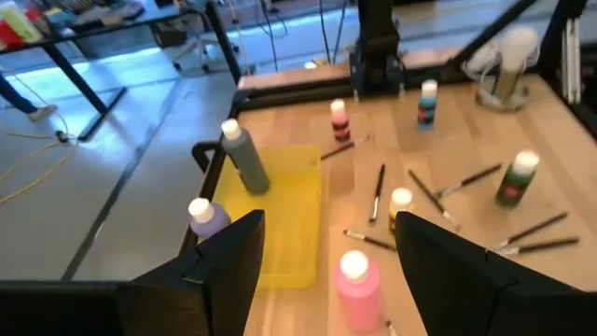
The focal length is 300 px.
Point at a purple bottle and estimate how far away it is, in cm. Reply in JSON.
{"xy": [210, 220], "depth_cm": 39.7}
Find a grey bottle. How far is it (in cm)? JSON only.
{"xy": [237, 141], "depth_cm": 50.2}
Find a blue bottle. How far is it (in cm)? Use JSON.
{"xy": [427, 101], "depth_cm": 57.4}
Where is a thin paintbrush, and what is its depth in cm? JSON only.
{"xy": [422, 186], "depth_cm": 53.5}
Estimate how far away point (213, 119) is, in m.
2.375
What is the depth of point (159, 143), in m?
2.289
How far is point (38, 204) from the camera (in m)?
2.071
